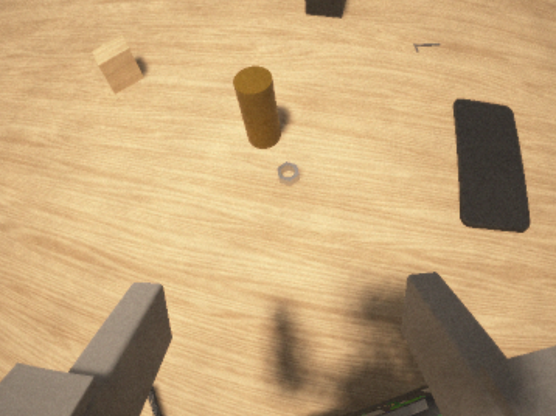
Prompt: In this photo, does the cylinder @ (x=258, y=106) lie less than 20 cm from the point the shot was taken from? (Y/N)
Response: N

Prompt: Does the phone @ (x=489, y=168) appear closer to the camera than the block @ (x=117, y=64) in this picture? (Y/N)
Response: Y

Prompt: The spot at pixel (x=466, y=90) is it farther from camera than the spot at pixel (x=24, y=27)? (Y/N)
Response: N

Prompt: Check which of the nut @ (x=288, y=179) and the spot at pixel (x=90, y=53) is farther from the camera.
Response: That would be the spot at pixel (x=90, y=53).

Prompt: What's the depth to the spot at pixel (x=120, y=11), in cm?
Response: Depth: 53.7 cm.

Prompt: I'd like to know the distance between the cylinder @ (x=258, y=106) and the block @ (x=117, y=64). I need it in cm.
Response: Just about 21.3 cm.

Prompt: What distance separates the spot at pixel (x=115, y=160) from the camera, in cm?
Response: Somewhere near 40.0 cm.

